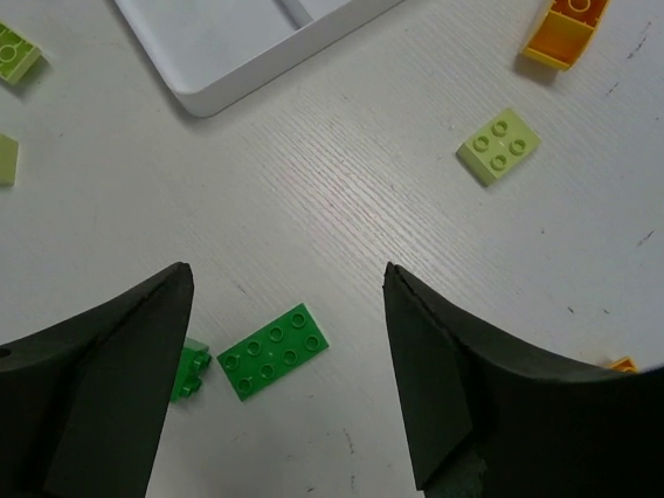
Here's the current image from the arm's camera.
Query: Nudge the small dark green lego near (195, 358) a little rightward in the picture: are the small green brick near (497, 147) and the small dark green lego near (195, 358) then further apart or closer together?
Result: closer together
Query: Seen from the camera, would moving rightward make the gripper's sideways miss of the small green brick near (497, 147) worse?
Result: no
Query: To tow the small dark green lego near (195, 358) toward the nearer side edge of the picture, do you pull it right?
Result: no
